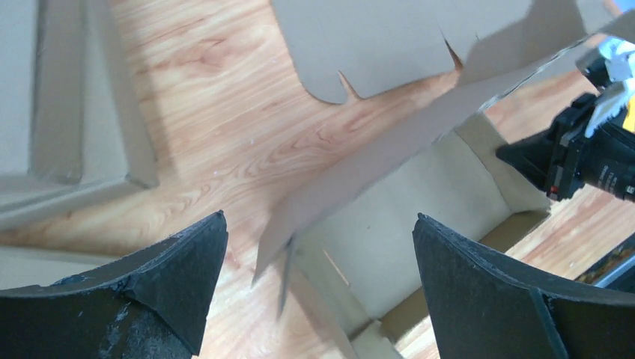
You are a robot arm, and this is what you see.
Hey, if someone wanted to slide the box seen at (428, 170) so it lines up with the gripper, would they push it right or left in the photo?
Answer: Left.
Judging by the photo, is the cardboard seen at (377, 41) left of the gripper fingertips or right of them?
Answer: Right.
Picture-wise, is the cardboard seen at (377, 41) up or down from the box seen at (428, 170)?
Answer: Up.
